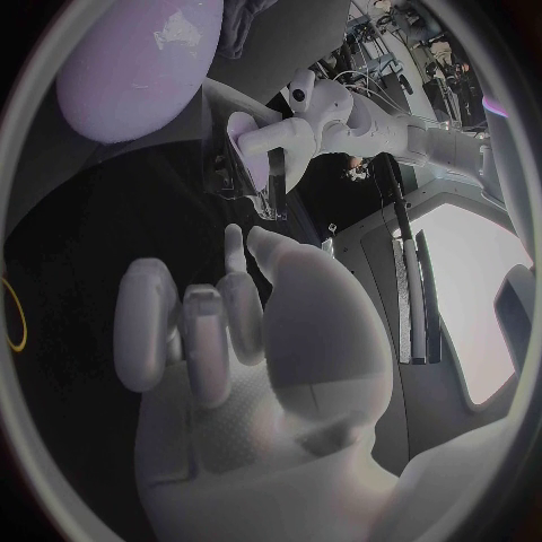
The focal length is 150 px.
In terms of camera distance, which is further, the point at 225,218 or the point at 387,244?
the point at 387,244

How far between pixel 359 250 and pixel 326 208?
3.109 ft

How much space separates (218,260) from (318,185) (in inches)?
95.69

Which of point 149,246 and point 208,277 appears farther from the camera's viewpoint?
point 208,277

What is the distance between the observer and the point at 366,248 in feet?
6.588

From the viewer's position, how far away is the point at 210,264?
746 mm

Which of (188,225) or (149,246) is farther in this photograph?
(188,225)

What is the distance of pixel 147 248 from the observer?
49.2cm

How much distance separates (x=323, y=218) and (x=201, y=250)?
2609 mm

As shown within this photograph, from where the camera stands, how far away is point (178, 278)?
58.5 centimetres

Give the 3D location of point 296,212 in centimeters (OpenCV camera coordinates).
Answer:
(44.3, -69.1, 217.9)

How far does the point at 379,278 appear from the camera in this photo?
155.8 centimetres

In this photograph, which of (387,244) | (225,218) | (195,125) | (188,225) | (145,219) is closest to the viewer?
(195,125)

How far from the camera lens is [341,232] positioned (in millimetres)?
2747

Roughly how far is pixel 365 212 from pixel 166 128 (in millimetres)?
3092

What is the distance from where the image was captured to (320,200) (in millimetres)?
2639

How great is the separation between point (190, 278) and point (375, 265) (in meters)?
2.081

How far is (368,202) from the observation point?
2.340m

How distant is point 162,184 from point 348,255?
2.437m

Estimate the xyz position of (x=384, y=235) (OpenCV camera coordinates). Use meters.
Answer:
(1.789, -0.430, 1.882)

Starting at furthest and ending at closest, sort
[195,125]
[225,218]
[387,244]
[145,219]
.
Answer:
[387,244]
[225,218]
[145,219]
[195,125]

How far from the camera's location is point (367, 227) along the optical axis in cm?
227.7

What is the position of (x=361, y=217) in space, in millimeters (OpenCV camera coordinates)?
(1818, -817, 2506)
